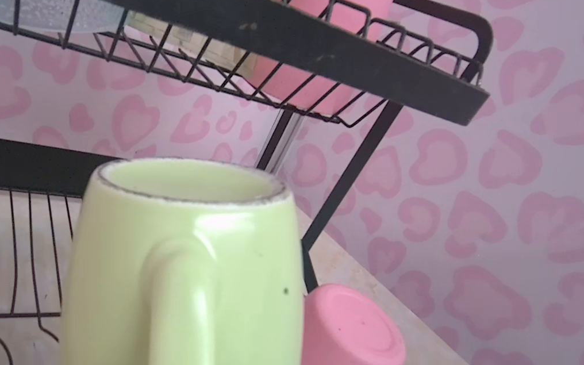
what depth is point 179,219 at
Roughly 8.3cm

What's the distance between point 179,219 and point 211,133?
Roughly 55.7cm

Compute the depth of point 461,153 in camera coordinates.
Roughly 60.4cm

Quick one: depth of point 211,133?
Roughly 62.4cm

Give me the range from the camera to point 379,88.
Roughly 20.1cm

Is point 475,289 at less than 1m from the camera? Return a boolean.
True

